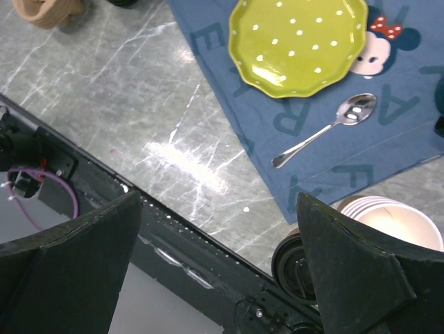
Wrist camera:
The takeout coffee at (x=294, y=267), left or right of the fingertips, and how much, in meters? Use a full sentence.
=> The lateral offset of the takeout coffee at (x=294, y=267) from the gripper fingertips is 0.086 meters to the right.
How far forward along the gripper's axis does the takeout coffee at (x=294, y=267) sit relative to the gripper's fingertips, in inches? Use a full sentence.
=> The approach-axis offset between the TCP and the takeout coffee at (x=294, y=267) is 1.4 inches.
